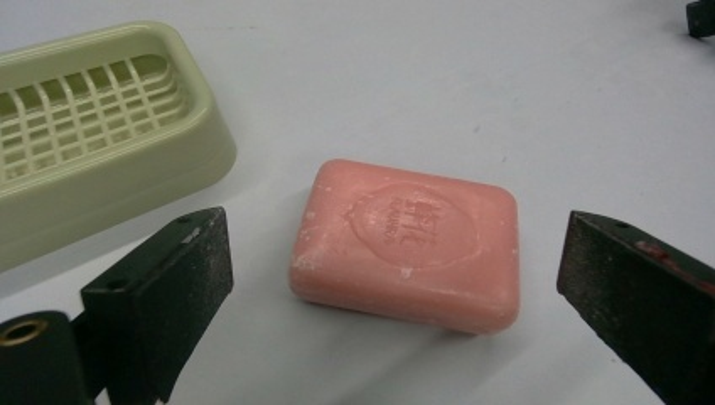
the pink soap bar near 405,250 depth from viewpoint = 12 cm.
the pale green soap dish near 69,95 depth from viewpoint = 17 cm.
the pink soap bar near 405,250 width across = 7 cm.
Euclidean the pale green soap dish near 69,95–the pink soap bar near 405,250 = 17 cm.
